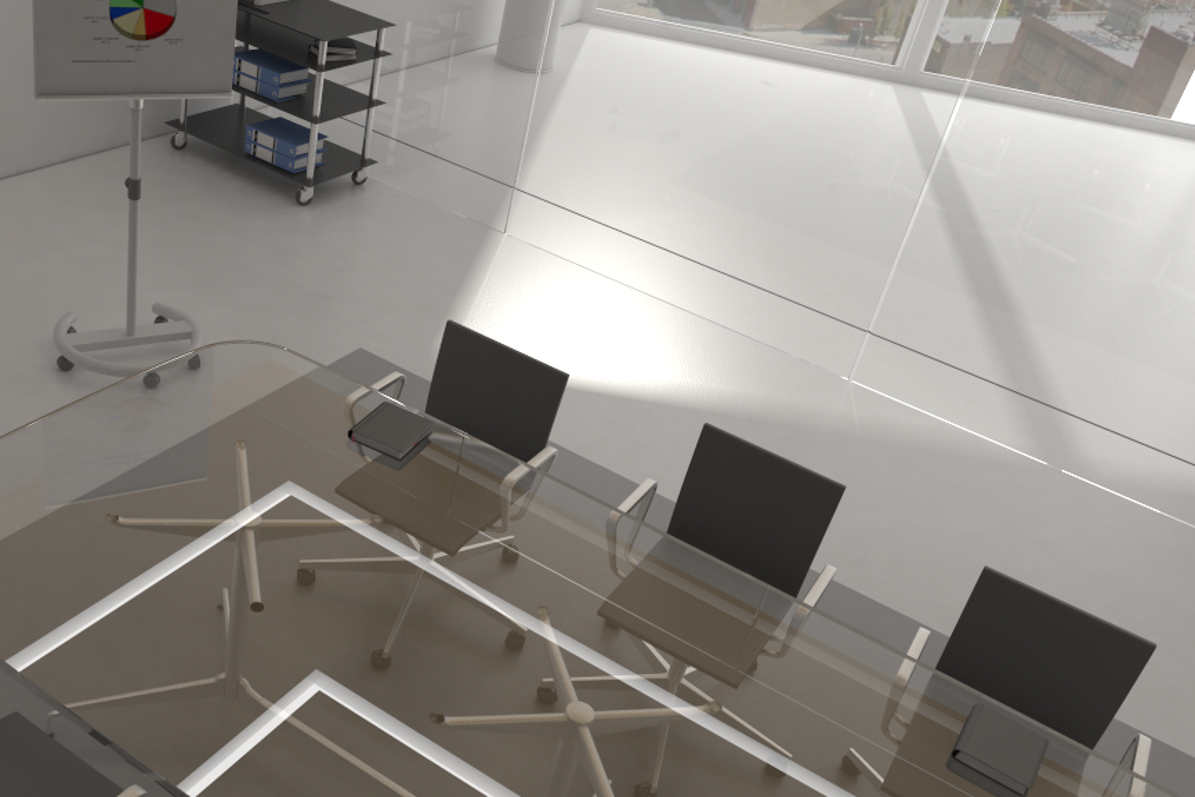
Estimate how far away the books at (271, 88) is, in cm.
613.4
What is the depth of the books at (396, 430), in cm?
324.1
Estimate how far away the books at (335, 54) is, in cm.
594.4
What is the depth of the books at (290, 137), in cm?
620.1
